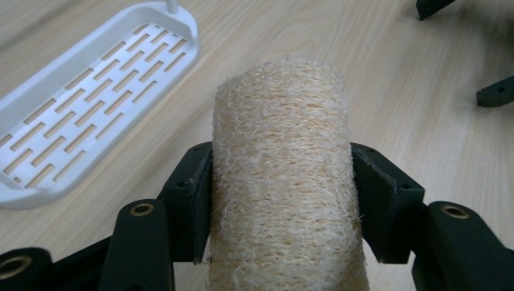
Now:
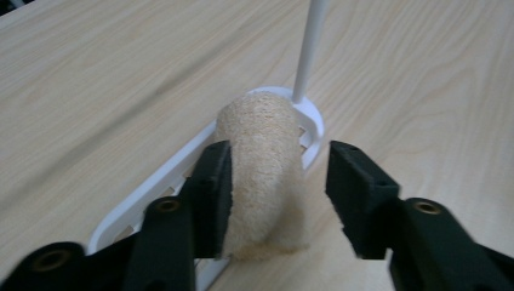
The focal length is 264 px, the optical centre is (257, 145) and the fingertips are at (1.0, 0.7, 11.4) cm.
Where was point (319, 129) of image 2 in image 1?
[193, 31]
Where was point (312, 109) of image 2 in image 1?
[187, 17]
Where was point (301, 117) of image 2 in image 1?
[178, 24]
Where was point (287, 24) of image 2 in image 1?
out of view
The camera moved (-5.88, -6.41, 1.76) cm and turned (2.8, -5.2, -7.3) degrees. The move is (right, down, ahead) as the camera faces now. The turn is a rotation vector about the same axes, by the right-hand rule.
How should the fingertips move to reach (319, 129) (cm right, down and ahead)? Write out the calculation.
In image 1: (193, 31)
Lens distortion: small
Without the rotation = (193, 31) rotated by (-2.8, 5.2, 7.3) degrees = (232, 42)
Parallax in x = 232 - 319 = -87 px
Pixels from centre = 232 - 257 = -25 px
Depth = (focal length * move right - pixels from centre * move ahead) / parallax = (264 * (-5.88) - (-25) * 1.76) / (-87) = (-1552.32 - (-44)) / (-87) = -1508.32 / (-87) = 17.3 cm
Right of the camera = (x - centre x) * depth / focal length = (319 - 257) * 17.3 / 264 = 4.1 cm
Down from the camera = (y - centre y) * depth / focal length = (129 - 145) * 17.3 / 264 = -1.0 cm
Offset = (right, down, depth) - fingertips = (4.1, -1.0, 17.3) - (1.0, 0.7, 11.4) = (3.1, -1.7, 5.9) cm
Between the fingers? no
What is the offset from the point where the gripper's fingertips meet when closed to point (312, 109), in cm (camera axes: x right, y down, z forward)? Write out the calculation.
In image 1: (187, 17)
Lens distortion: small
Without the rotation = (187, 17) rotated by (-2.8, 5.2, 7.3) degrees = (229, 29)
Parallax in x = 229 - 312 = -83 px
Pixels from centre = 229 - 257 = -28 px
Depth = (focal length * move right - pixels from centre * move ahead) / parallax = (264 * (-5.88) - (-28) * 1.76) / (-83) = (-1552.32 - (-49.28)) / (-83) = -1503.04 / (-83) = 18.1 cm
Right of the camera = (x - centre x) * depth / focal length = (312 - 257) * 18.1 / 264 = 3.8 cm
Down from the camera = (y - centre y) * depth / focal length = (109 - 145) * 18.1 / 264 = -2.5 cm
Offset = (right, down, depth) - fingertips = (3.8, -2.5, 18.1) - (1.0, 0.7, 11.4) = (2.8, -3.2, 6.7) cm
Between the fingers? no
